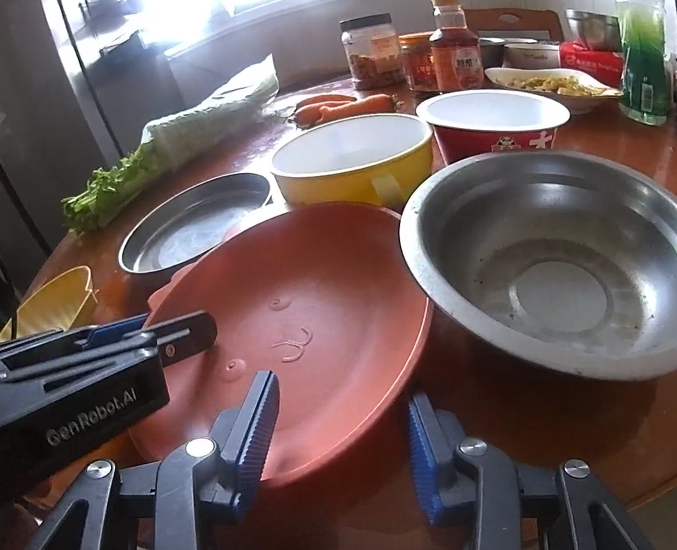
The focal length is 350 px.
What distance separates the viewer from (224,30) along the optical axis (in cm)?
111.8

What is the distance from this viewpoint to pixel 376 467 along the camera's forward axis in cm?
11.0

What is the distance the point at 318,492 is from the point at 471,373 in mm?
74

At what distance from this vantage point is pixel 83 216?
372 millimetres

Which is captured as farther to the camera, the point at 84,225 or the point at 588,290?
the point at 84,225

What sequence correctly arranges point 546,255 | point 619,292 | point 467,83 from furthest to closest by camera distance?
point 467,83
point 546,255
point 619,292

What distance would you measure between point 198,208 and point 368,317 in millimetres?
230

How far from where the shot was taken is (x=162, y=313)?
16.4cm

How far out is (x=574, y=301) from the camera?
0.138m

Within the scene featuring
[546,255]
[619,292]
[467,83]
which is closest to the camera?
[619,292]

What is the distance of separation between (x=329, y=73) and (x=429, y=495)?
1.441 meters

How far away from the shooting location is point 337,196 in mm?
191

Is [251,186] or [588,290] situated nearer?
[588,290]

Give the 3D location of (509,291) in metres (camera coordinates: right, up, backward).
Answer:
(0.081, -0.007, -0.154)

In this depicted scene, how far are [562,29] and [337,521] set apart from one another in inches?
60.10

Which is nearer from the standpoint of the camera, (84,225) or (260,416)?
(260,416)

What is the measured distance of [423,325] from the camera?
11.5 centimetres

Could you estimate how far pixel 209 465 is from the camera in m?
0.070

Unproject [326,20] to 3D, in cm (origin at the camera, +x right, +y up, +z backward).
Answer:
(-5.0, 100.9, -113.1)

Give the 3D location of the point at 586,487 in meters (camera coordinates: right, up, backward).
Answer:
(0.056, -0.047, -0.054)

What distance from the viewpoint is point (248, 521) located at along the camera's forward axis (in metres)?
0.103

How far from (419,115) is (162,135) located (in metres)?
0.354

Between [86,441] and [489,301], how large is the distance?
16.2 cm
